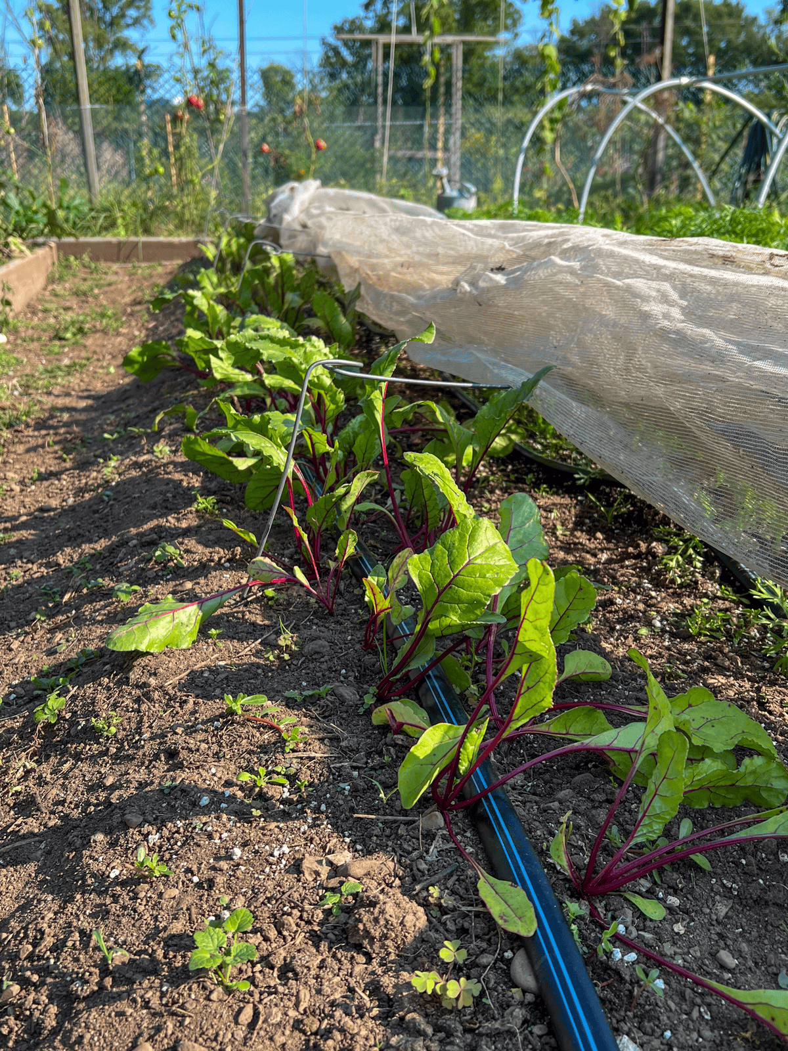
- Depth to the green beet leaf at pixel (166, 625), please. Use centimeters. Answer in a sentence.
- The range from the camera to the green beet leaf at pixel (166, 625) is 92.6 centimeters.
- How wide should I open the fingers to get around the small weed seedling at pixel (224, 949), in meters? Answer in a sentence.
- For the small weed seedling at pixel (224, 949), the width is 0.051 meters.
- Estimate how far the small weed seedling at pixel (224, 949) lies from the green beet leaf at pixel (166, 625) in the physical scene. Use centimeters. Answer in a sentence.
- distance from the green beet leaf at pixel (166, 625) to the small weed seedling at pixel (224, 949) is roughly 31.3 centimeters
